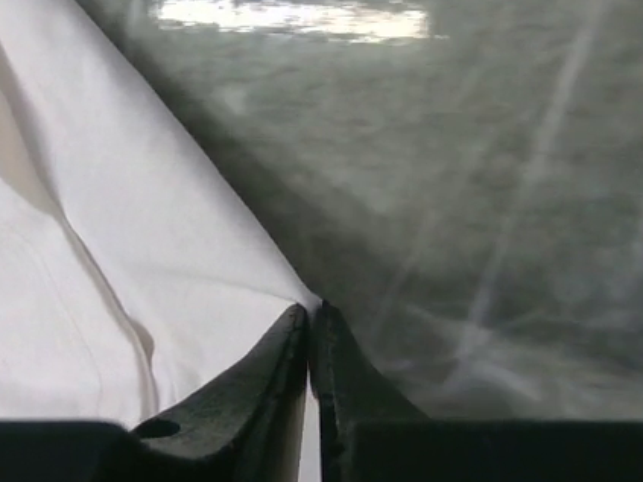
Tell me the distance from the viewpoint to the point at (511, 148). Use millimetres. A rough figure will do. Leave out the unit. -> 133
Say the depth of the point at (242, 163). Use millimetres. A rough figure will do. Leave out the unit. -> 164
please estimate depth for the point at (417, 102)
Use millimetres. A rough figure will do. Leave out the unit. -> 138
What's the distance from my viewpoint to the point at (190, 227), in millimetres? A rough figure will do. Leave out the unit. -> 168
